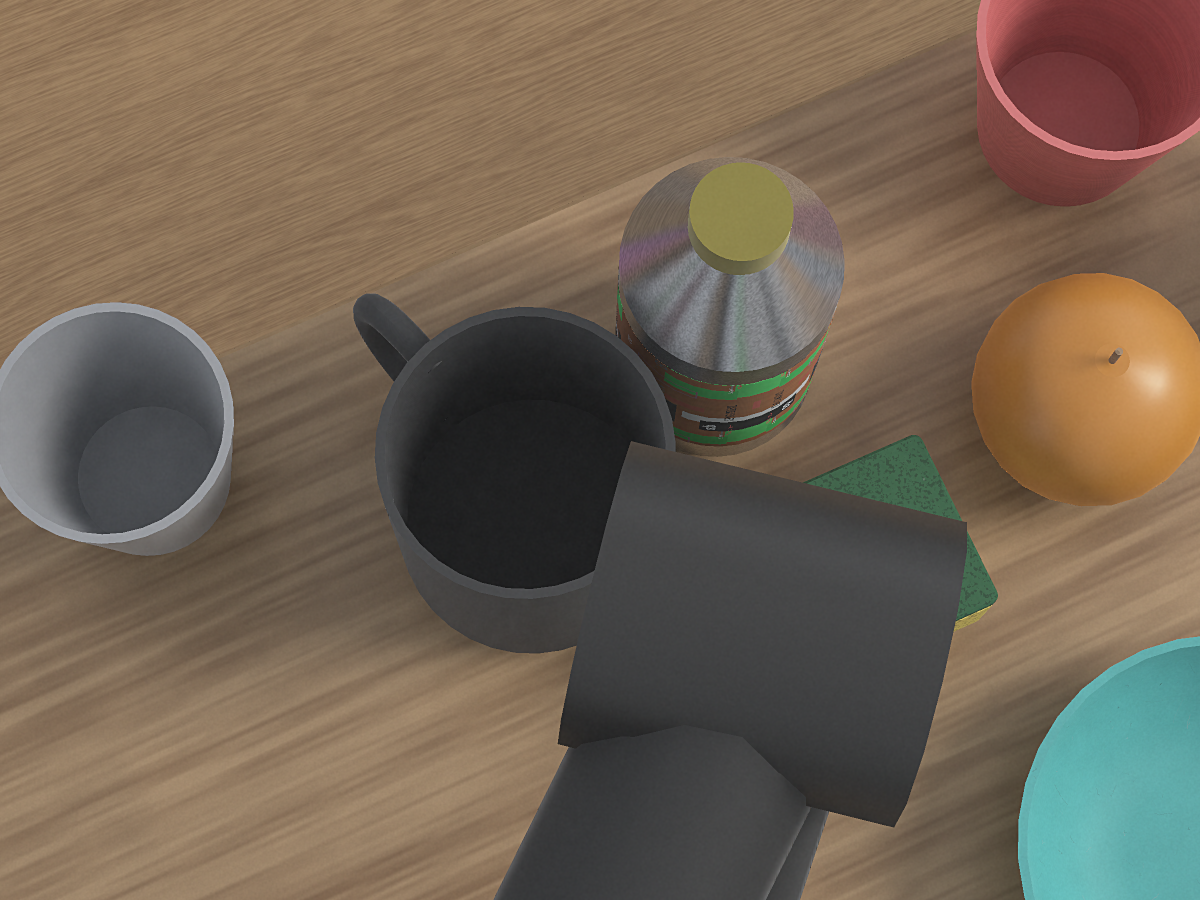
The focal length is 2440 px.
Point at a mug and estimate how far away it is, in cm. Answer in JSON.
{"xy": [506, 461], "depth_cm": 84.0}
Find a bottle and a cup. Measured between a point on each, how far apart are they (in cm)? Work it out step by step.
Bottle: at (729, 298), depth ≈ 72.1 cm
Cup: at (116, 429), depth ≈ 84.1 cm
Difference in the image plane ≈ 20.8 cm
Depth difference = 84.1 − 72.1 = 12.0 cm
Distance = √(difference in the image plane² + depth difference²) = √(20.8² + 12.0²) = 24.0 cm
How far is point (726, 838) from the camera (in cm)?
42.6
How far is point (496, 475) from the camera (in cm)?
83.8
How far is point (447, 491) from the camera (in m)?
0.837
